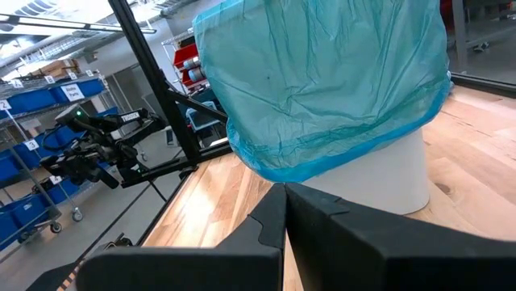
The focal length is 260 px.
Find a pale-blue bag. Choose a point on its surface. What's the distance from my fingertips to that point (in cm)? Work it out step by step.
Where the fingertips would meet: pixel (284, 191), depth ≈ 10.9 cm
Pale-blue bag: pixel (326, 69), depth ≈ 24.5 cm
Forward = object depth - fingertip depth = 24.5 - 10.9 = 13.6 cm
Right of the fingertips ≈ 5.3 cm
Down from the fingertips ≈ -9.1 cm
Distance = sqrt(forward^2 + right^2 + down^2) = sqrt(13.6^2 + 5.3^2 + (-9.1)^2) = 17.2 cm
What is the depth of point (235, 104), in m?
0.274
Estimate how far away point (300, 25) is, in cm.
23.6
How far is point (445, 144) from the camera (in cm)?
42.1
